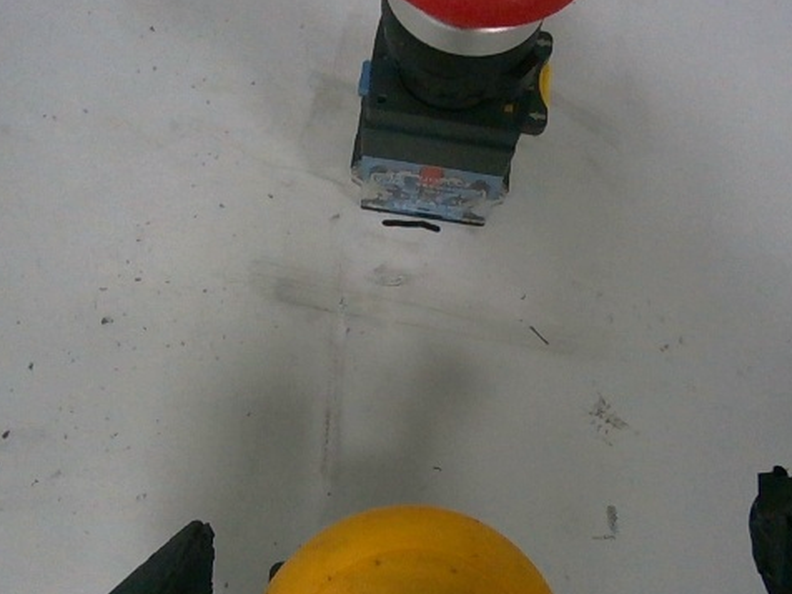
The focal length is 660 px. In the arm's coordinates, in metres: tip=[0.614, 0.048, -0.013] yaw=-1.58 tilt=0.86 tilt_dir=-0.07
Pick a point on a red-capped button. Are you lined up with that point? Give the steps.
Red-capped button: pixel (453, 82)
Going straight down, the gripper lands at: (456, 522)
Error right in the picture ~ 0.000 m
Error up in the picture ~ 0.080 m
Picture right, in the arm's axes = (cos(yaw), sin(yaw)) = (cos(-1.58), sin(-1.58)) = (-0.009, -1.000)
Picture up, in the arm's axes = (-sin(yaw), cos(yaw)) = (1.000, -0.009)
Move = error right * picture right + error up * picture up = 0.000 * (-0.009, -1.000) + 0.080 * (1.000, -0.009) = (0.080, -0.001) m
New position = tip + move = (0.614, 0.048) + (0.080, -0.001) = (0.694, 0.047) m
Distance to move = sqrt(0.080**2 + (-0.001)**2) = 0.080 m
Lined up (within 0.02 m)? 0.080 >= 0.02, so no
